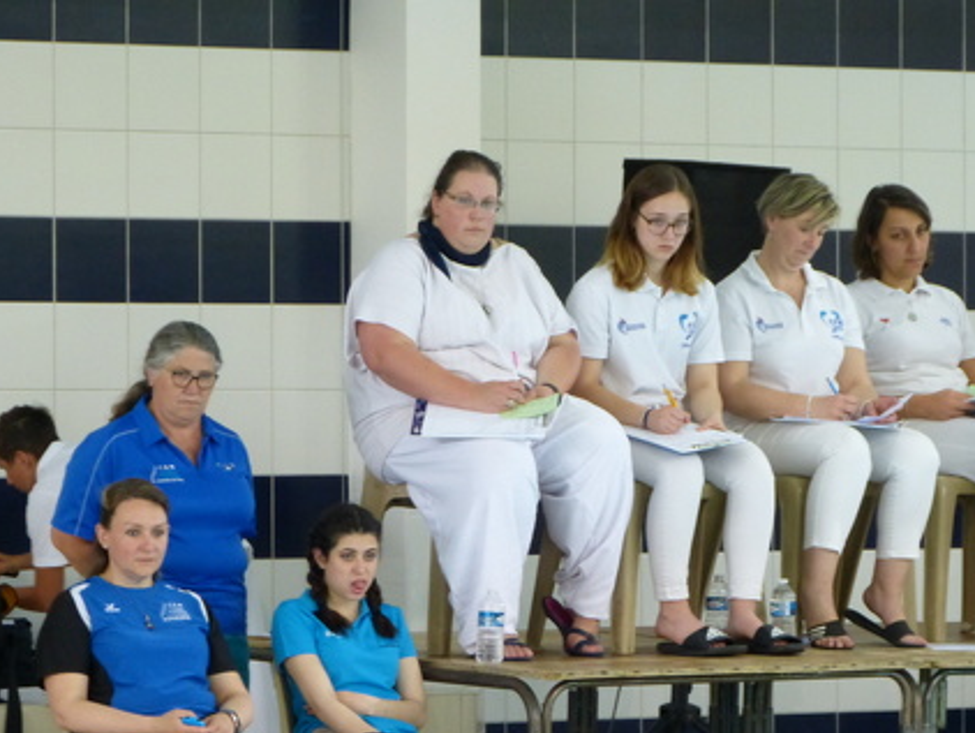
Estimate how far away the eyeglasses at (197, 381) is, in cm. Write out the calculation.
Opposite edges: (170, 378), (218, 380)
Real size ~ 12.3 cm
Size in the image = sqrt((218 - 170)**2 + (380 - 378)**2) = 48 px
Focal length ~ 7110 px
Distance = focal length * real size / size in the image = 7110 * 12.3 / 48 = 1821.9 cm
